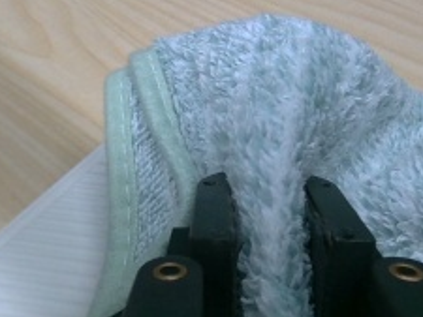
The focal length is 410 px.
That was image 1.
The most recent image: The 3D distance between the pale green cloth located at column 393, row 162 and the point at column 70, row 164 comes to 11 cm.
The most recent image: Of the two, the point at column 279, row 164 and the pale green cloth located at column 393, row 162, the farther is the pale green cloth located at column 393, row 162.
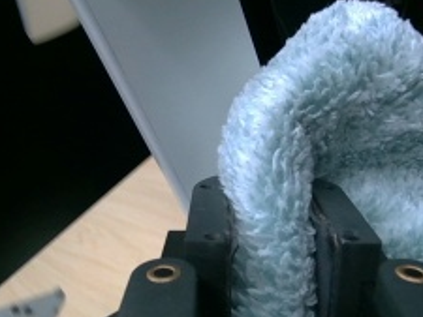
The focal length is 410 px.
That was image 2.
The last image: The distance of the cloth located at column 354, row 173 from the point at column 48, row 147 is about 127 cm.
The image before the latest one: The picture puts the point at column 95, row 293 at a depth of 11 cm.
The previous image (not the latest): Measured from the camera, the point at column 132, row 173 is 12 cm away.
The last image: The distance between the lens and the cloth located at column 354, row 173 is 11 cm.
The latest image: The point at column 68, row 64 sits 129 cm from the camera.
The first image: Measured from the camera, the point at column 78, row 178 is 14 cm away.
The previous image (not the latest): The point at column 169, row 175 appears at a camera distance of 12 cm.
